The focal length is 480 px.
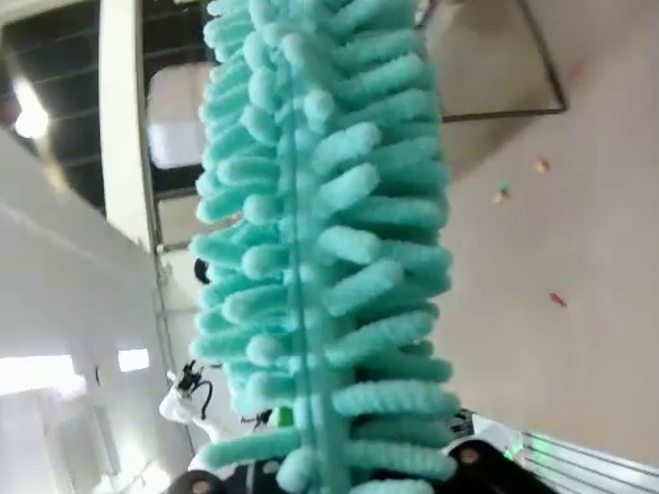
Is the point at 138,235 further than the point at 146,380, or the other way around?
the point at 138,235

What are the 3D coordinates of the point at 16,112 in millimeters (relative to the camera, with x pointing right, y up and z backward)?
(-3800, 1678, -4715)

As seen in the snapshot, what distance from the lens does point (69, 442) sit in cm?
276.8

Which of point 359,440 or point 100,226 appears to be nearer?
point 359,440

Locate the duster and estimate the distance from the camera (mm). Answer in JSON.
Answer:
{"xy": [315, 238], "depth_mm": 116}

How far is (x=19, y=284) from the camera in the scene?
2685 mm

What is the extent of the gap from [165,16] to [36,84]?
2.026 meters

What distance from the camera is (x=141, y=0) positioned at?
5.736 m

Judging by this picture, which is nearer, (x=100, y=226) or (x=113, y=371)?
(x=113, y=371)

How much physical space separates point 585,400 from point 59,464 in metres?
3.200

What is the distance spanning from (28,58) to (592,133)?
672.1cm

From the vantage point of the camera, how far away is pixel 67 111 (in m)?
5.334

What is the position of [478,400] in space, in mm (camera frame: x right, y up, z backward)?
(261, -265, -768)

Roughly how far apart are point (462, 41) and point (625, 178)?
34.2 cm

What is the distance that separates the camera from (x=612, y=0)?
1.076ft

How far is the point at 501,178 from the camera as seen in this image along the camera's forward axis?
596 mm

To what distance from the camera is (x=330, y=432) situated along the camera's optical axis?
0.350ft

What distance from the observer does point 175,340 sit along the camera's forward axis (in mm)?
6267
